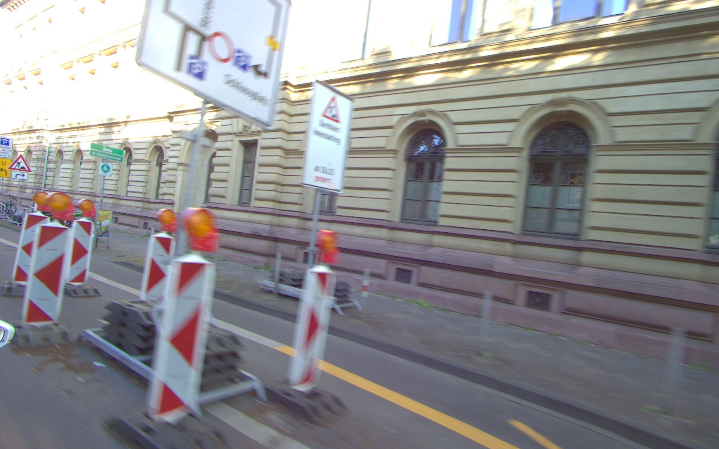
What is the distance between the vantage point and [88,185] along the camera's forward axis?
21646mm

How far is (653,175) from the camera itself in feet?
22.2

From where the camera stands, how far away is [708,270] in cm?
649

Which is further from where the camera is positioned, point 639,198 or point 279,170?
point 279,170

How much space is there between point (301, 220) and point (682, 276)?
29.7 ft

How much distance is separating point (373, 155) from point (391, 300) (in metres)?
3.80

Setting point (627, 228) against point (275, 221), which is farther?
point (275, 221)

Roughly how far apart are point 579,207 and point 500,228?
66.5 inches

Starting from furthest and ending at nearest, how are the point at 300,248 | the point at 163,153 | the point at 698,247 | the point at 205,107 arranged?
the point at 163,153
the point at 300,248
the point at 698,247
the point at 205,107

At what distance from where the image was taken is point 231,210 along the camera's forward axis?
491 inches

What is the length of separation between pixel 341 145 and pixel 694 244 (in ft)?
21.9

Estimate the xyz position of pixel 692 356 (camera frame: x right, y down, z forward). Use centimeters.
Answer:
(549, 194, 611)

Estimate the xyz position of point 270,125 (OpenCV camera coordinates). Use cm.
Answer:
(-108, -125, 440)

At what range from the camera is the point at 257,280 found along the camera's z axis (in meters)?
9.54

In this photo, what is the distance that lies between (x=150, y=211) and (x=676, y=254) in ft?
65.8

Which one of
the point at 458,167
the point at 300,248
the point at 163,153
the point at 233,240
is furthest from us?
the point at 163,153

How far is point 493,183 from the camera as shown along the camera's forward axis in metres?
8.23

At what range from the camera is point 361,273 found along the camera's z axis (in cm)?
986

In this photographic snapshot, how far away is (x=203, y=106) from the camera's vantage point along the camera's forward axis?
3.73 meters

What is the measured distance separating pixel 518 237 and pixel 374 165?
159 inches

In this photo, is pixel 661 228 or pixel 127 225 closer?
pixel 661 228

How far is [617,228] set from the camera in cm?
697

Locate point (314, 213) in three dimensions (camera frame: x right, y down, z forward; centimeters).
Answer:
(-149, -64, 1174)
